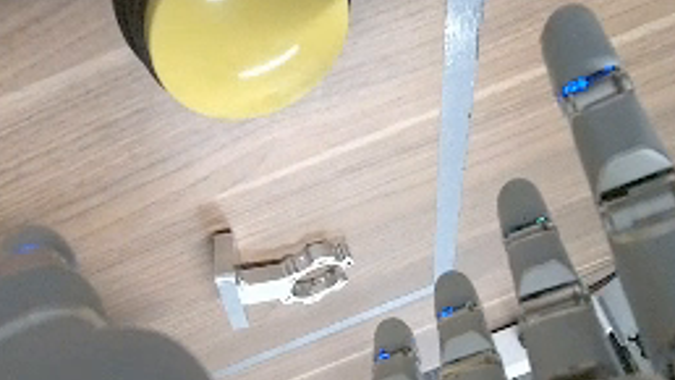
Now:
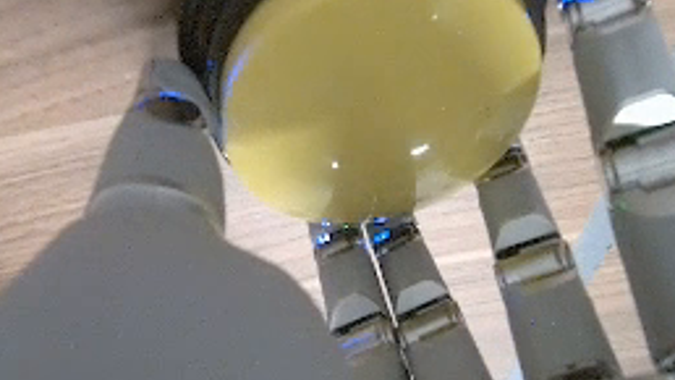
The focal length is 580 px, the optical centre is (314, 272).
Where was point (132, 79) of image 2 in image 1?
[72, 42]
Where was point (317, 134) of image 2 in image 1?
[192, 52]
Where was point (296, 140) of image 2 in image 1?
[180, 58]
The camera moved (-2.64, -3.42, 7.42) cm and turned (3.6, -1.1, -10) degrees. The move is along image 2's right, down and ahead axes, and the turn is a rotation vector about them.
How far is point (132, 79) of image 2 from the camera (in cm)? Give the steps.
Match in image 1: (72, 42)
Lens distortion: small, but non-square pixels can throw off triangulation
Estimated depth ≈ 15.1 cm
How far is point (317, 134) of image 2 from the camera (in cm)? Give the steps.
Match in image 1: (192, 52)
Lens distortion: small, but non-square pixels can throw off triangulation
Estimated depth ≈ 12.4 cm
